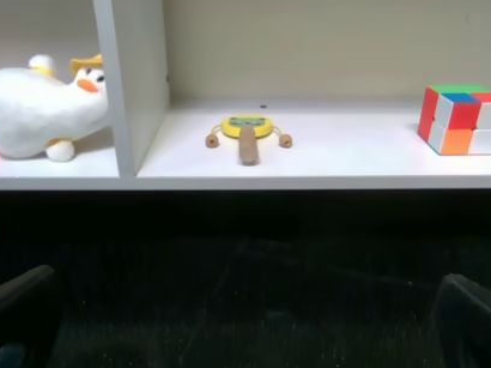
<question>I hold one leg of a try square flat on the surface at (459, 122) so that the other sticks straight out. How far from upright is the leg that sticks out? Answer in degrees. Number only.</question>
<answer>90</answer>
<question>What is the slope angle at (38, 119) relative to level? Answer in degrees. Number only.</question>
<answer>76</answer>
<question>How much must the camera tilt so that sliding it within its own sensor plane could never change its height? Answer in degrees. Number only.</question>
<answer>58</answer>
